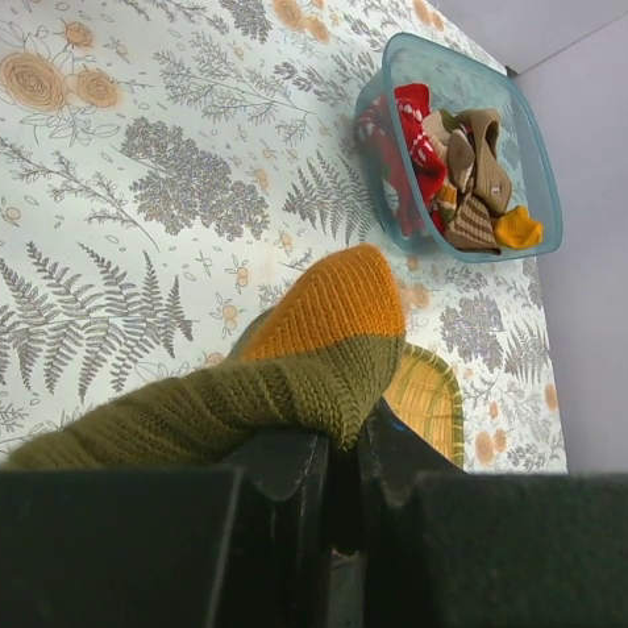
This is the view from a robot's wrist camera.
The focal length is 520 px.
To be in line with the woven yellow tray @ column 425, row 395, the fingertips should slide 8 cm right.
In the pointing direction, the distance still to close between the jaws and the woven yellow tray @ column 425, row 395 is 20 cm.
